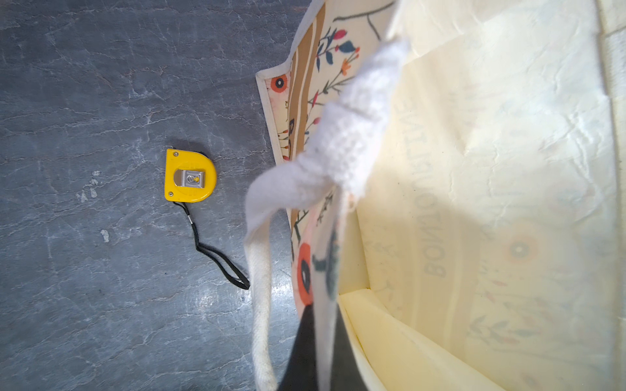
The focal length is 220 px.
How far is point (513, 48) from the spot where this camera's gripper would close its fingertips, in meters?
0.228

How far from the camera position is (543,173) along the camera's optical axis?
0.198 metres

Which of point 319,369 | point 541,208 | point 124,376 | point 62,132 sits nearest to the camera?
point 319,369

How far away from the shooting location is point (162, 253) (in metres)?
0.276

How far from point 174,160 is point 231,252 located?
0.129m

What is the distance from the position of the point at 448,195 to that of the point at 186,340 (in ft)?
1.202

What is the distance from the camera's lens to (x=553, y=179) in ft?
0.641

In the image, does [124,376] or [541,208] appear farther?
[124,376]

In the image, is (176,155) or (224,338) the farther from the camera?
(224,338)

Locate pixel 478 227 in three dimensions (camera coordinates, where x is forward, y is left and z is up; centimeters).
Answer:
(23.4, -17.2, -3.4)

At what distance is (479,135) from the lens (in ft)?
0.699

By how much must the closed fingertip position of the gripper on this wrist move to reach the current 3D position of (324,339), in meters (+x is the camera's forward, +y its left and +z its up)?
(-0.026, -0.003, 0.008)

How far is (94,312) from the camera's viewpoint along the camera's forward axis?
0.258m

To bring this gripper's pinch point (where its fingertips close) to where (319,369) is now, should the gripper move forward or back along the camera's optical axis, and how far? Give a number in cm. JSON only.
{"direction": "back", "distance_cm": 3.4}

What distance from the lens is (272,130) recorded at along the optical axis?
30.6cm

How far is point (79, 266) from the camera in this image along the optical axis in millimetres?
252

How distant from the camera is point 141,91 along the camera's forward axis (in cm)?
26.2

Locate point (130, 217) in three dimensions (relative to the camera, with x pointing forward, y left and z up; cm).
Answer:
(26.4, 22.4, -2.8)

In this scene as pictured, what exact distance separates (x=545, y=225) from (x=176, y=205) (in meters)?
0.397

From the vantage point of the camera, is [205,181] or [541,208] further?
[205,181]

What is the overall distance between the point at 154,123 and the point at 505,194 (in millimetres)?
395

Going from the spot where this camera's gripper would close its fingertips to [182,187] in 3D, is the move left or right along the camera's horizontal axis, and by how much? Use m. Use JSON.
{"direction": "left", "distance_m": 0.157}

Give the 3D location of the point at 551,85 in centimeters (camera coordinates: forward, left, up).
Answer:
(16.8, -18.1, 7.7)

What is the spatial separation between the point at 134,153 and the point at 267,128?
16.1cm

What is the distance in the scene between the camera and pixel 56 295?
247mm

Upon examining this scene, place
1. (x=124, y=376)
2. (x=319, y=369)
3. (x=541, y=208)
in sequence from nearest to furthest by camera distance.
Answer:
(x=319, y=369) → (x=541, y=208) → (x=124, y=376)

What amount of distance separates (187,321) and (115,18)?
353 mm
